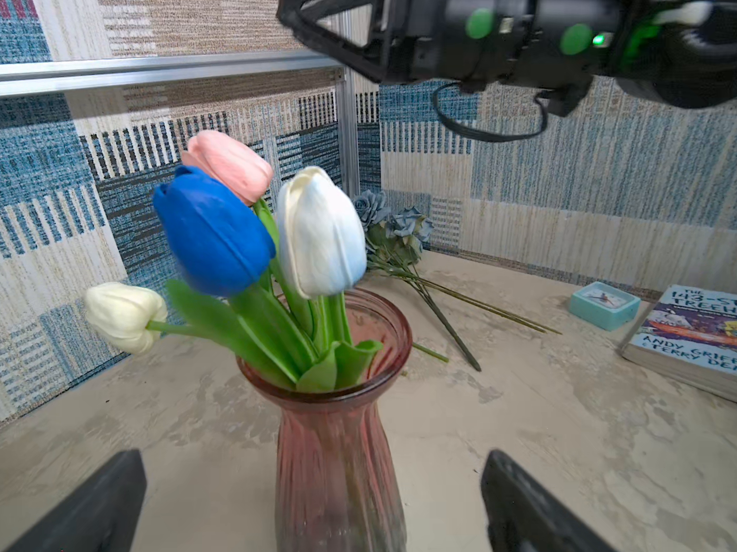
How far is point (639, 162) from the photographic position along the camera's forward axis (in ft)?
2.010

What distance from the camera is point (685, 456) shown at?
0.397 m

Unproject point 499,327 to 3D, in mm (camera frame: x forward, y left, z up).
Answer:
(571, -187, -71)

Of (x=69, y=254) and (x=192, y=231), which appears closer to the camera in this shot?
(x=192, y=231)

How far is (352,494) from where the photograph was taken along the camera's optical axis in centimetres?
21.8

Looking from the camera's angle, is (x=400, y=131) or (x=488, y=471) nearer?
(x=488, y=471)

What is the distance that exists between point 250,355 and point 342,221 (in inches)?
3.34

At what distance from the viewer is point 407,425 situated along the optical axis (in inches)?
16.39

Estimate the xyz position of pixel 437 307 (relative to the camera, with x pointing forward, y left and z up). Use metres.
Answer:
(0.588, -0.102, -0.045)

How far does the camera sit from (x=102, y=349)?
509mm

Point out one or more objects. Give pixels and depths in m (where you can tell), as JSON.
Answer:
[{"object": "teal box", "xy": [605, 304], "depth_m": 0.572}, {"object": "ribbed pink glass vase", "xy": [337, 455]}, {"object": "book", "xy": [719, 339], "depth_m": 0.505}]

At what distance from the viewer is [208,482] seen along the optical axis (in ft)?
1.143

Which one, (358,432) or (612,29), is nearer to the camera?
(358,432)

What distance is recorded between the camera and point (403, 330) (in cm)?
20.3

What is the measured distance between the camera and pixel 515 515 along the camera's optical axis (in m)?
0.091

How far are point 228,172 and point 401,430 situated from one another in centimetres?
33.9

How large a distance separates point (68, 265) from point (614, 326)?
785 millimetres

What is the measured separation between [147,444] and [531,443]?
42.4 centimetres
